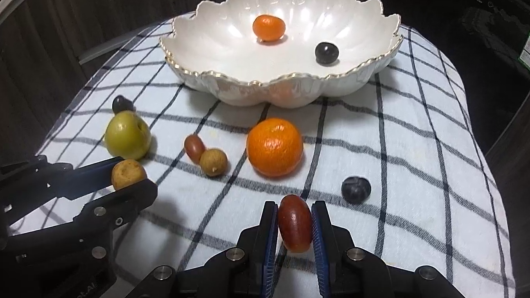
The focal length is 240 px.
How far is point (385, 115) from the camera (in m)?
0.231
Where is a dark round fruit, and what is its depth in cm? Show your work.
Pixel: (354, 189)
Edges: (341, 190), (371, 190)
Apparent size = 371 - 341 = 30 px
Real size: about 2.2 cm
Depth = focal length * real size / apparent size = 240 * 2.2 / 30 = 17.6 cm
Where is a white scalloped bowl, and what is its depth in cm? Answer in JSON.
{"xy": [213, 49], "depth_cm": 30.7}
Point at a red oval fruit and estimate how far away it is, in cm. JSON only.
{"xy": [293, 217], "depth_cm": 11.2}
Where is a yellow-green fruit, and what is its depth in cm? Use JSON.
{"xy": [128, 136], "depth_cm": 17.7}
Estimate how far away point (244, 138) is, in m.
0.220
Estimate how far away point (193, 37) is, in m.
0.286
